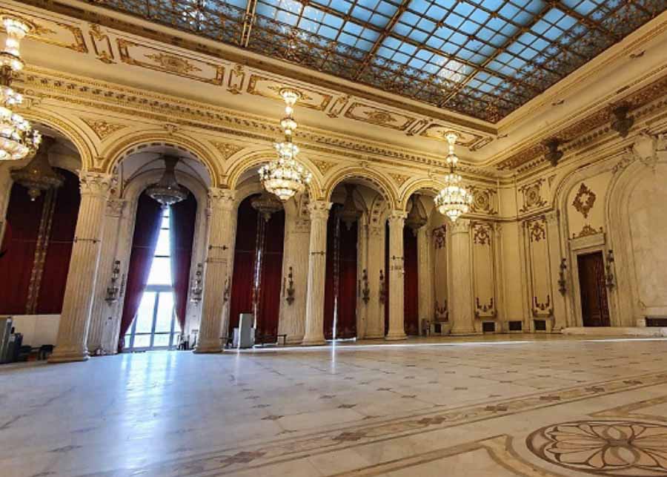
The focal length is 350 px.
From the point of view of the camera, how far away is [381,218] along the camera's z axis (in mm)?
12258

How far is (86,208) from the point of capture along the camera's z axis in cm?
732

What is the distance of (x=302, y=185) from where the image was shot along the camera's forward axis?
7617mm

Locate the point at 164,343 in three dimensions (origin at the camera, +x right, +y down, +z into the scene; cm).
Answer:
(-490, 304, 1029)

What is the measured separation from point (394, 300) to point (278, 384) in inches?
267

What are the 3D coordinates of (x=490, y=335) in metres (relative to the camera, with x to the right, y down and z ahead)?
(4.59, 2.84, 10.38)

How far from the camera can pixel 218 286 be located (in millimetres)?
8008

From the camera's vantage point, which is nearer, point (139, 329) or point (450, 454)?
point (450, 454)

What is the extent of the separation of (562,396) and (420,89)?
8.04m

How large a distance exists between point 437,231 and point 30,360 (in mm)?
11865

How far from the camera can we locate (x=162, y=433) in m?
1.99

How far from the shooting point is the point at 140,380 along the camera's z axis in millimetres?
3898

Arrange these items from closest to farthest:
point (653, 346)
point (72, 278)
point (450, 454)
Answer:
1. point (450, 454)
2. point (653, 346)
3. point (72, 278)

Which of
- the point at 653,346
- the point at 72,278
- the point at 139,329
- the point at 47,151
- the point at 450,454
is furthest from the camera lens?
the point at 139,329

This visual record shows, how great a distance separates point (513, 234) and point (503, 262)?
1007 mm

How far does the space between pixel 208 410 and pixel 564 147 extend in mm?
11665

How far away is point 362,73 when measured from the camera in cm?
824

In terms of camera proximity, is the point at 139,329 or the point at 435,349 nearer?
the point at 435,349

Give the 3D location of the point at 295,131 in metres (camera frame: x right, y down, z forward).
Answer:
(-1.01, -2.83, 9.39)

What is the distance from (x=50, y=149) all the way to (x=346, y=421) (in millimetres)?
10465

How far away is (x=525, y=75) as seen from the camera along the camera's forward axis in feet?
27.3

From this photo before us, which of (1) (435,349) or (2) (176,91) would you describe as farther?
(2) (176,91)

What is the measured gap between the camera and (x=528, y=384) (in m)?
2.92
